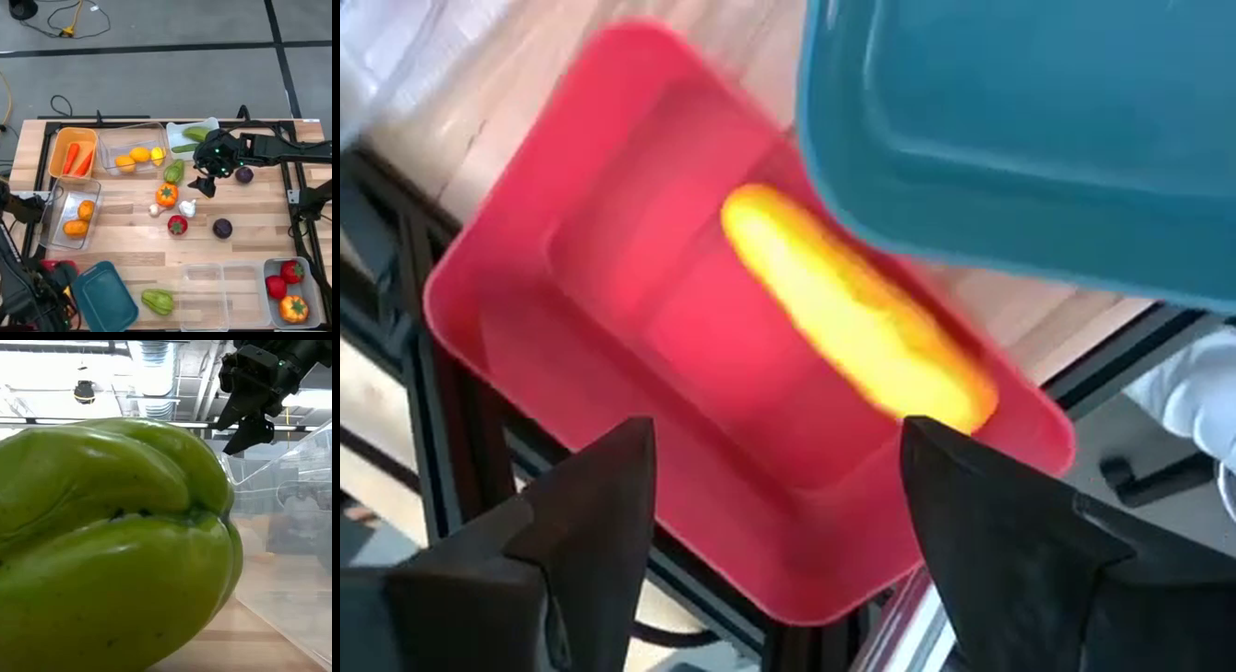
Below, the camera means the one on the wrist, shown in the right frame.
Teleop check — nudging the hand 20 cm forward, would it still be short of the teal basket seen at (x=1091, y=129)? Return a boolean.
false
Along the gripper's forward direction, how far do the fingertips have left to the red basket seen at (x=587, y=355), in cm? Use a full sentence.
Looking down the gripper's axis, the fingertips are behind the red basket seen at (x=587, y=355) by 14.8 cm.
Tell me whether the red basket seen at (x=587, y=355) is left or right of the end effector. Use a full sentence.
Aligning the TCP with the red basket seen at (x=587, y=355) requires a shift to the left.
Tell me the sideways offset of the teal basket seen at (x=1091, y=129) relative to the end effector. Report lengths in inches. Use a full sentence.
Centering the tool tip on the teal basket seen at (x=1091, y=129) calls for a sideways translation of 4.5 in right.
